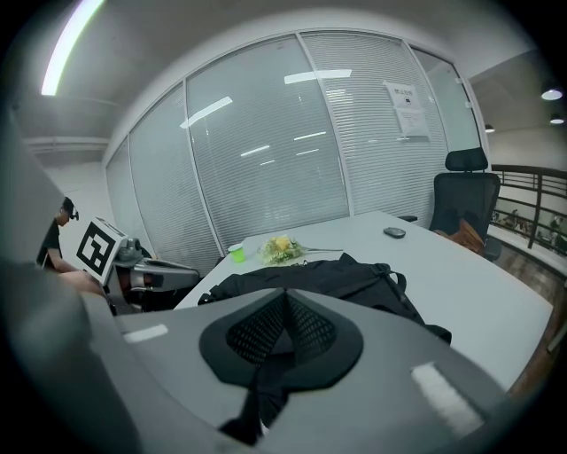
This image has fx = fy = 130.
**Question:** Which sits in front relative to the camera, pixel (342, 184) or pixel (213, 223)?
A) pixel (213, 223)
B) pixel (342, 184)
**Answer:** B

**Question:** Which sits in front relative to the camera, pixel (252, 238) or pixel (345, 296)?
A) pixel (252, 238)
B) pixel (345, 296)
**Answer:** B

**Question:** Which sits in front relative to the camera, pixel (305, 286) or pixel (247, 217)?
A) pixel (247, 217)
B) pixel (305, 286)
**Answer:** B

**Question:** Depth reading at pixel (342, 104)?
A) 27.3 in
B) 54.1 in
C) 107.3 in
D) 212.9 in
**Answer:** A

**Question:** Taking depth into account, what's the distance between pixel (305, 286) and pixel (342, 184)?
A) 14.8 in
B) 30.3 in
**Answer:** B

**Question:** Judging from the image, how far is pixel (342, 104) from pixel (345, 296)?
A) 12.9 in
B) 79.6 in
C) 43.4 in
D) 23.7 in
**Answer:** C

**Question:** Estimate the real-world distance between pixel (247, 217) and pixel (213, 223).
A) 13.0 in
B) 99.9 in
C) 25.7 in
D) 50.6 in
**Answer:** A

